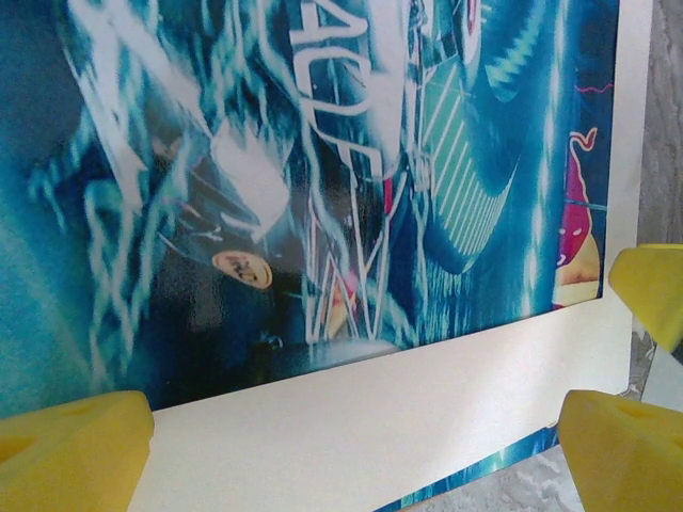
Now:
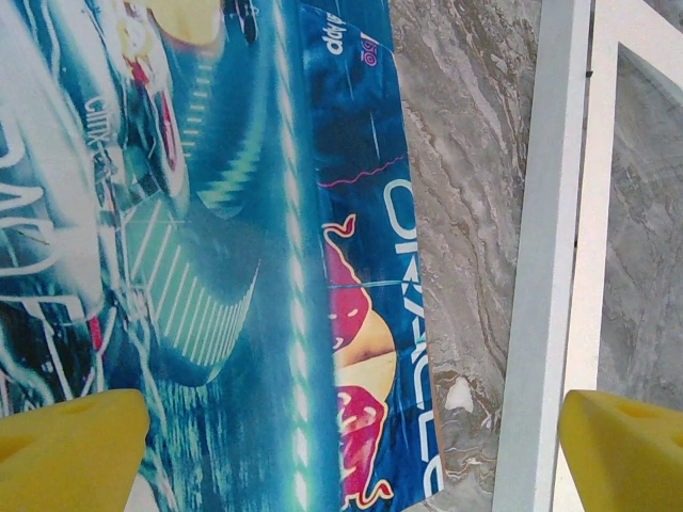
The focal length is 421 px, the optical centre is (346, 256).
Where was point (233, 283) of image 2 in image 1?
[497, 174]
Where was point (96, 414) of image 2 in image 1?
on the gripper
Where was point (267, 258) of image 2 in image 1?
[525, 155]
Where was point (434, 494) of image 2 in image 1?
hidden
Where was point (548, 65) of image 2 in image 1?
out of view
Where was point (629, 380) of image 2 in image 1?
out of view
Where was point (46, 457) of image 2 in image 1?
on the gripper
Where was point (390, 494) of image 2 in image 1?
hidden
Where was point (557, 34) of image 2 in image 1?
out of view
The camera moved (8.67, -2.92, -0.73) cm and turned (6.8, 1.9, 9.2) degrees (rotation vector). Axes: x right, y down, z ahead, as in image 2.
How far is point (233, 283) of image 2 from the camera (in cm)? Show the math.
Match in image 1: (497, 174)
Lens distortion: small
Without the rotation = (497, 174) rotated by (-6.8, -1.9, -9.2) degrees = (468, 204)
Disparity in x = 468 - 233 = 235 px
Pixels from centre = 468 - 346 = 122 px
Depth = (focal length * move right - pixels from centre * move ahead) / disparity = (421 * 8.67 - 122 * (-0.73)) / 235 = (3650.07 - (-89.06)) / 235 = 3739.13 / 235 = 15.9 cm
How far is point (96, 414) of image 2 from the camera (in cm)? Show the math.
Match in image 1: it moves with the camera, so can't triangulate
Depth by eye: about 7.7 cm
